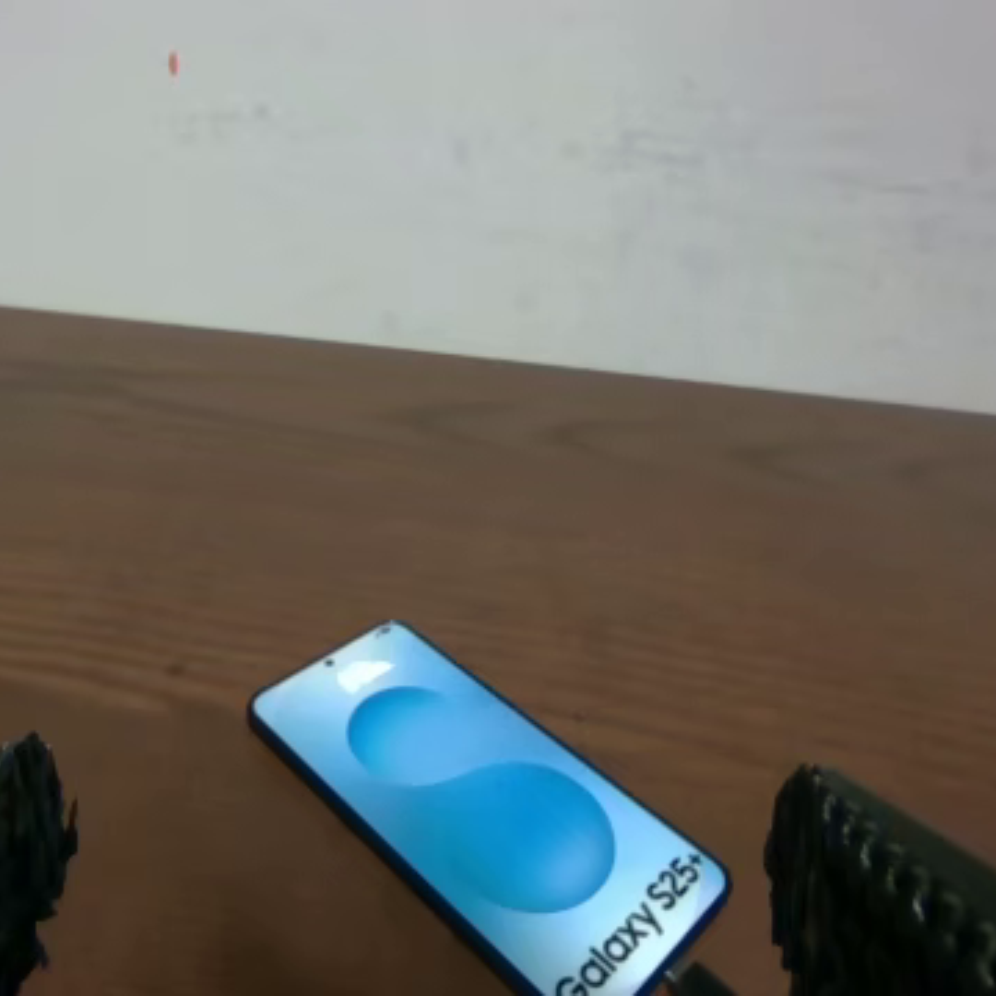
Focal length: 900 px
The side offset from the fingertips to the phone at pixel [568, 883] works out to 4.5 centimetres to the right.
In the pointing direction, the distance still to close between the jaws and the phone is 11.8 centimetres.
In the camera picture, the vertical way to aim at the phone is down.
